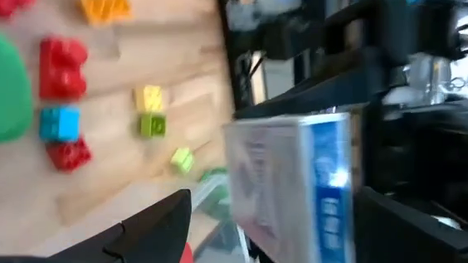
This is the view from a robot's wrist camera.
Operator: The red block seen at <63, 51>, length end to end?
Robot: 6 cm or so.
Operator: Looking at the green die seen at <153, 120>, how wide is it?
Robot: 3 cm wide.
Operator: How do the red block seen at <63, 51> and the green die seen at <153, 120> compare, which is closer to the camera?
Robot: The red block is nearer the lens.
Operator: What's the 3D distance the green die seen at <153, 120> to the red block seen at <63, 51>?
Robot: Estimated: 15 cm.
